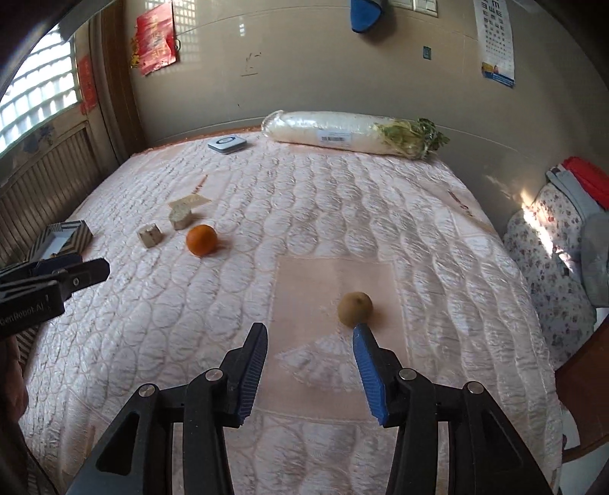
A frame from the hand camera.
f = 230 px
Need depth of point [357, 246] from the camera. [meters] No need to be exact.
Approximately 0.22 meters.

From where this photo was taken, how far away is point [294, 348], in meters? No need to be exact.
Approximately 0.15 meters.

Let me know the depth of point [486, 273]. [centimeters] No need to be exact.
Approximately 18 centimeters.

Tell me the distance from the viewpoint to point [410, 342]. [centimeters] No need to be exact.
Approximately 15 centimeters.

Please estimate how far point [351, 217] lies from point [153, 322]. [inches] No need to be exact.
Approximately 9 inches.

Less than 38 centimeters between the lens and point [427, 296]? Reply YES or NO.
YES.

